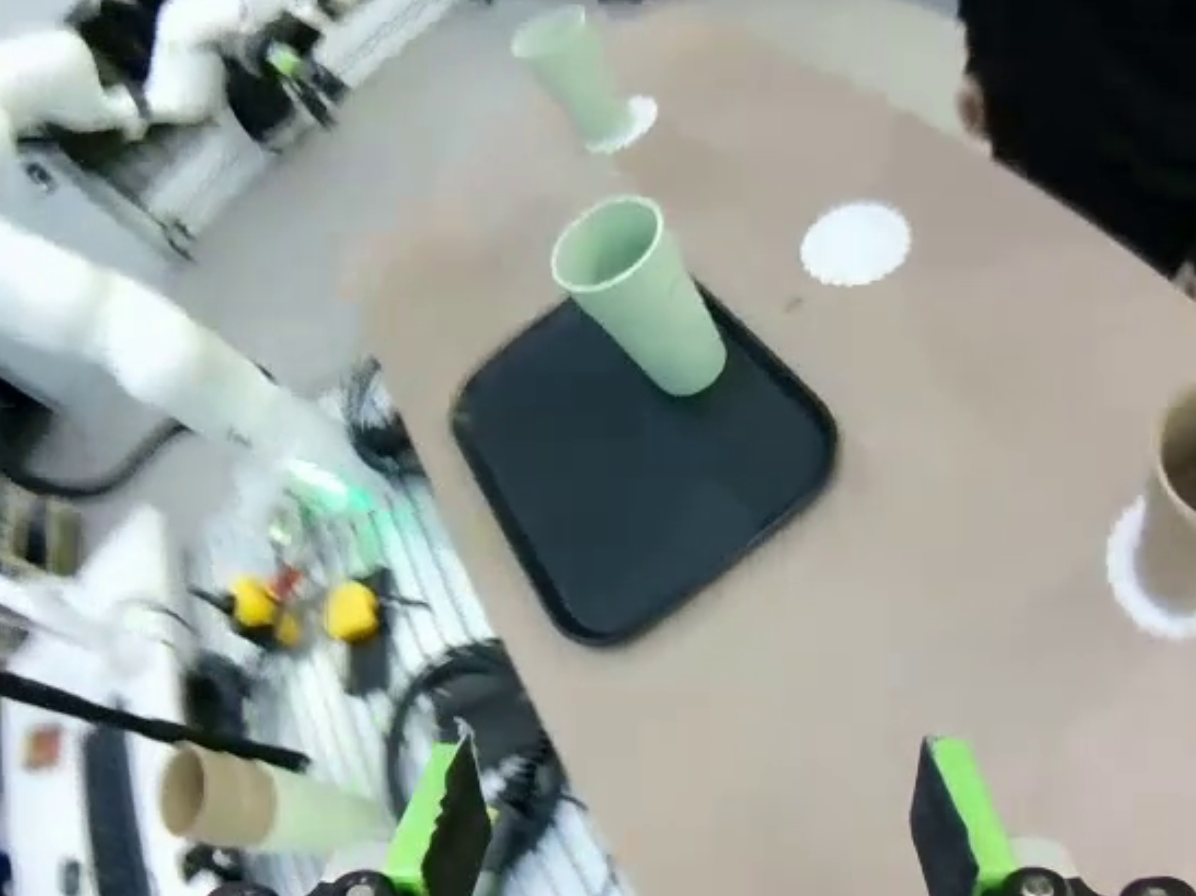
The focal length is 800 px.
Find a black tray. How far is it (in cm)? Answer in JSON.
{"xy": [629, 491], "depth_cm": 63.5}
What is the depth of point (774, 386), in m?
0.62
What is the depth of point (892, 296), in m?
0.61
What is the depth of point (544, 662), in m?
0.61
